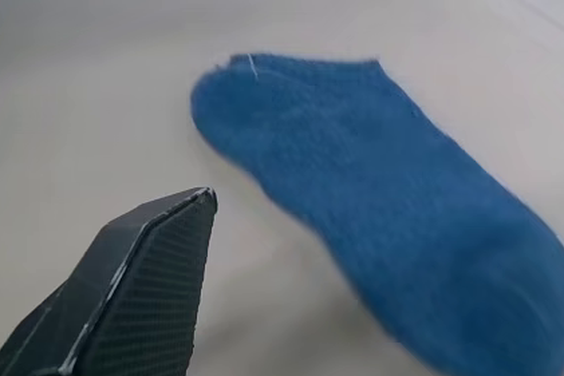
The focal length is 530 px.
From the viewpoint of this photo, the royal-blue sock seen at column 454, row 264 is 17.3 cm away.
